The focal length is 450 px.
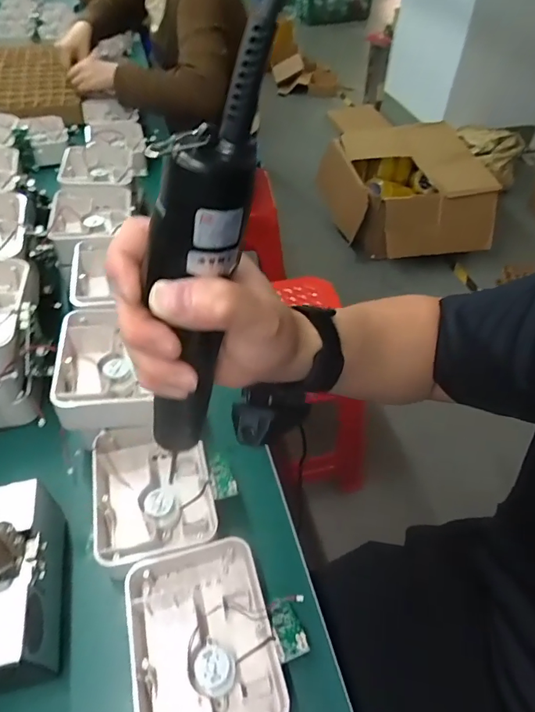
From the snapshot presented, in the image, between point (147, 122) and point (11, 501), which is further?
point (147, 122)

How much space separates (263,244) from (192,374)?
1.073 m

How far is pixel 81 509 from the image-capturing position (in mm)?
423

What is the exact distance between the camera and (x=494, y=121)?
7.592ft

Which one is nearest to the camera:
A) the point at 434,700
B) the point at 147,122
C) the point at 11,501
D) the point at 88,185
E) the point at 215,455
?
the point at 11,501

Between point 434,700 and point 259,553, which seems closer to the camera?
point 259,553

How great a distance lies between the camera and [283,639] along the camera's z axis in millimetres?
328

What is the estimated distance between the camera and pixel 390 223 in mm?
1621

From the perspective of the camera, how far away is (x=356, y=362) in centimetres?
38.3

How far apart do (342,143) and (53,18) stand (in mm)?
1067

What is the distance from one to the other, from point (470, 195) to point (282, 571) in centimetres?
159.1

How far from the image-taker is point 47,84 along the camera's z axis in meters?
0.955

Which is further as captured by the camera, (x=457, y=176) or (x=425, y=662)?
(x=457, y=176)

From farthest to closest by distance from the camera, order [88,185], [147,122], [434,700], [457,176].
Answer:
1. [457,176]
2. [147,122]
3. [88,185]
4. [434,700]

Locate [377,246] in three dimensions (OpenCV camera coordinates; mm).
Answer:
(431, -428, 1752)

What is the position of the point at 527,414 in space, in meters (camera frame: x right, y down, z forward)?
(0.194, 0.044, 0.336)

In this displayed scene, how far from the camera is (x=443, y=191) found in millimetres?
1582

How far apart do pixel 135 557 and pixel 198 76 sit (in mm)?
828

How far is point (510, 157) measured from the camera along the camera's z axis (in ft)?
6.378

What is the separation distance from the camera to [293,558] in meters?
0.400

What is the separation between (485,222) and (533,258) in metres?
0.271

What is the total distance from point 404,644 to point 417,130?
1813 mm

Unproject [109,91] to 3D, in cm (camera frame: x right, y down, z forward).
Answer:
(-31.3, -52.5, 88.9)
